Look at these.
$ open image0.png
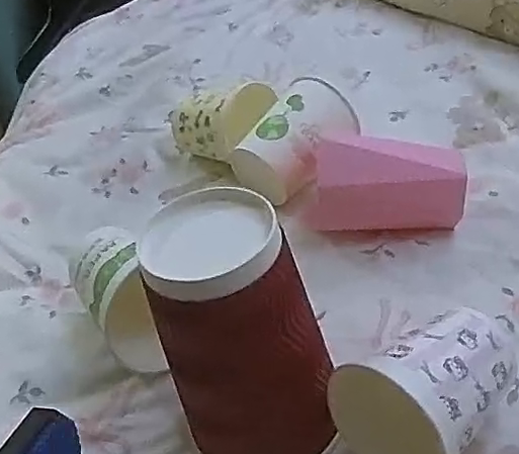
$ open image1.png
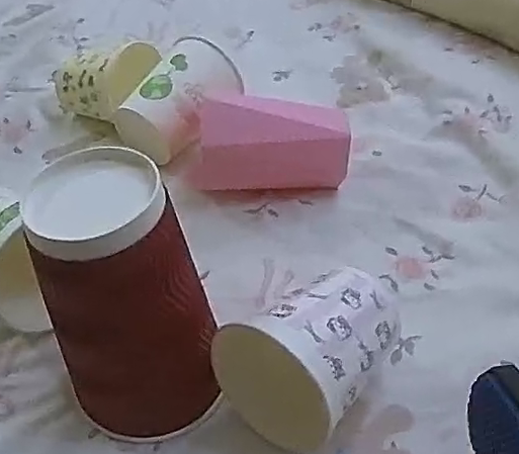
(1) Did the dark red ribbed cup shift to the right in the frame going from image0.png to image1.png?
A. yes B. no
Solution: B.
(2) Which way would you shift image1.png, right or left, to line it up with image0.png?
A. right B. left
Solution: A.
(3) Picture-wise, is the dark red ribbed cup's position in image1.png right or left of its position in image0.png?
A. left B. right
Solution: A.
